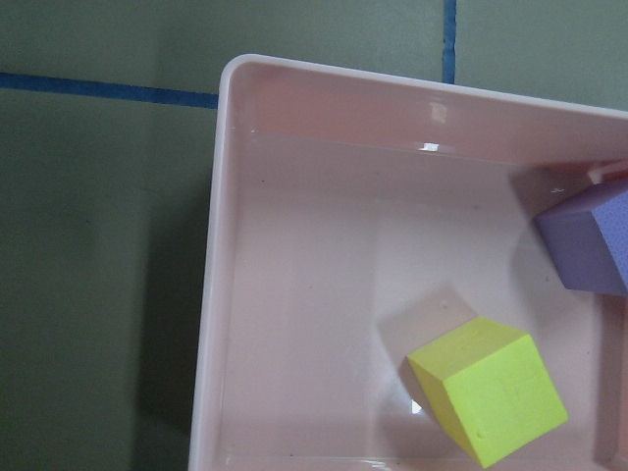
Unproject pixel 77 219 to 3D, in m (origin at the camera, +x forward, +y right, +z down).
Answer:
(0.300, -0.156, -0.012)

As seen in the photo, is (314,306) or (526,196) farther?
(526,196)

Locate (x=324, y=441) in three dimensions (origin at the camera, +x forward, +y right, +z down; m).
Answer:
(0.317, 0.007, 0.141)

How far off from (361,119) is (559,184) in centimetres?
17.7

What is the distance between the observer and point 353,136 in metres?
0.315

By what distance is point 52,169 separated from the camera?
29.8 cm

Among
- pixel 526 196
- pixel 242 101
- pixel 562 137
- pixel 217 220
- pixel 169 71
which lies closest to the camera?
pixel 217 220

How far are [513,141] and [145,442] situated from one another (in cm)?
31.4

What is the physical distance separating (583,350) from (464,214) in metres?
0.142

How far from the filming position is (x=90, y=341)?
0.981 feet

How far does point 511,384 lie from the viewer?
0.276 metres

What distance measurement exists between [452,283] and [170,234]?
20.4 cm

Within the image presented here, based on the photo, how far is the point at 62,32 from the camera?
0.302 m

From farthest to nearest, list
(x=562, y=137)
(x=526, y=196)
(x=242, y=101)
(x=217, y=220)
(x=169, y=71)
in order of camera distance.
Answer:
(x=526, y=196) > (x=169, y=71) > (x=562, y=137) > (x=242, y=101) > (x=217, y=220)

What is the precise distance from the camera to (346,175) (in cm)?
32.5

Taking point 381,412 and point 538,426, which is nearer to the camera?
point 538,426

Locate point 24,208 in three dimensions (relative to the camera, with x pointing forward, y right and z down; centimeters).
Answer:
(29.5, -18.8, -1.9)

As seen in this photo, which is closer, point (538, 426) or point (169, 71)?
point (538, 426)

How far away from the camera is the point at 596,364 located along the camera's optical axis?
0.351 meters

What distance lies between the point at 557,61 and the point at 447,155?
122mm

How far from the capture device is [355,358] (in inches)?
12.69

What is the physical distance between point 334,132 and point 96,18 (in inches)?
6.96

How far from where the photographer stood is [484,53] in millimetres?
347
